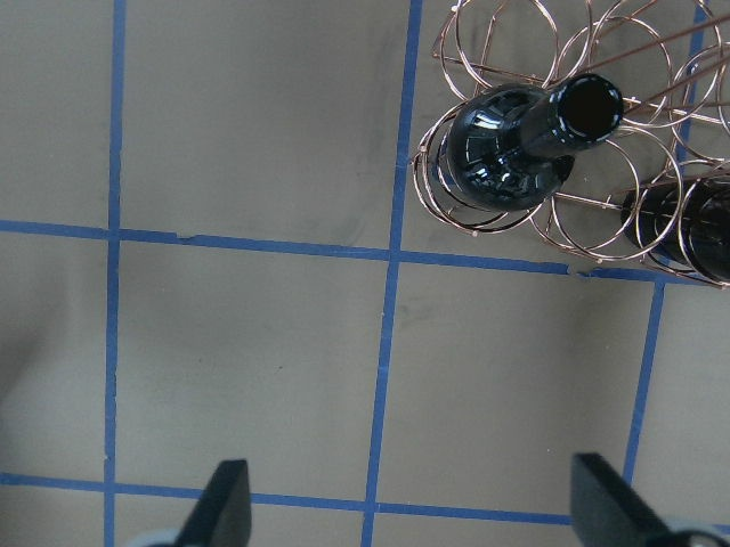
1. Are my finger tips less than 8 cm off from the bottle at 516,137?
no
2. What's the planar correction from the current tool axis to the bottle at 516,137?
6.0 cm to the right, 11.6 cm up
